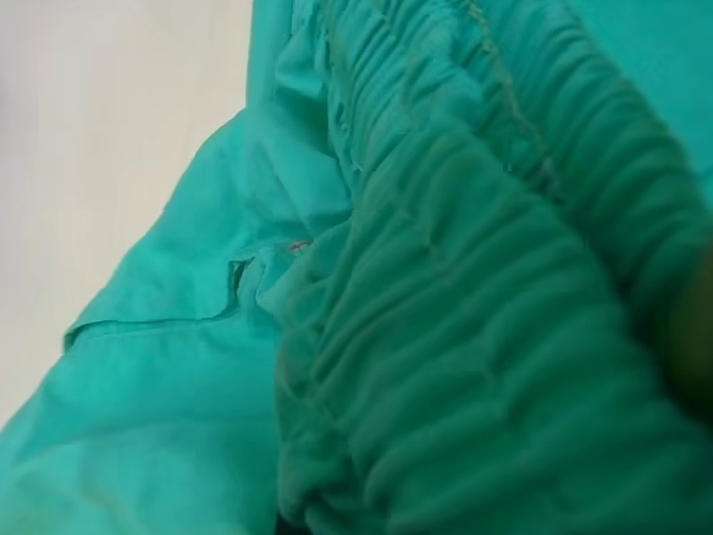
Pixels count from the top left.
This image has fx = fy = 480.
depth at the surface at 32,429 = 0.20m
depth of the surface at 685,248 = 0.07m
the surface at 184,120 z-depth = 0.28m
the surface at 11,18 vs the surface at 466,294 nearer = The surface at 466,294
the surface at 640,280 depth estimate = 0.08m
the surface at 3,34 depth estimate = 0.39m
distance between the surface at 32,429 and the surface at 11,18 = 0.37m
